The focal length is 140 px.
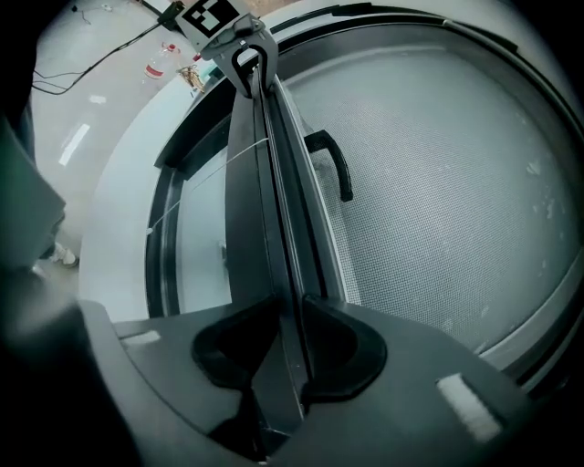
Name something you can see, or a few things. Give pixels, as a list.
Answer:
- bar (273, 182)
- black handle (342, 168)

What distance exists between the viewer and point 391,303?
13.4cm

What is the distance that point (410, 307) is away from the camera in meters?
0.127

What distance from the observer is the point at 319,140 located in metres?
0.164
